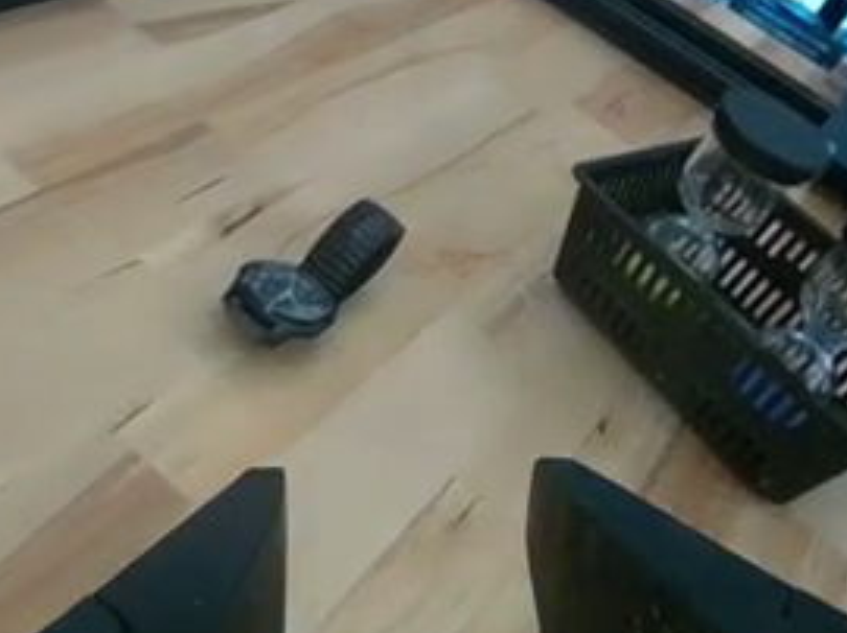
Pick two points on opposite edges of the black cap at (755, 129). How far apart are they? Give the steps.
Physical span ≈ 4.3 cm
Endpoints: (718, 104), (820, 172)
Apparent span = √((820 - 718)² + (172 - 104)²) = 123 px
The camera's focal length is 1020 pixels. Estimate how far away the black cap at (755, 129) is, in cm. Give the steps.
Distance = focal length · physical span / apparent span = 1020 · 4.3 / 123 = 35.7 cm
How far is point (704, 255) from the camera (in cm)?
40.8
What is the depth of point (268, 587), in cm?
8.4
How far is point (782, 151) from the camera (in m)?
0.363
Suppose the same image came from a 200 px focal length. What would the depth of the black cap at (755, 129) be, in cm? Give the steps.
Distance = focal length · physical span / apparent span = 200 · 4.3 / 123 = 7.0 cm
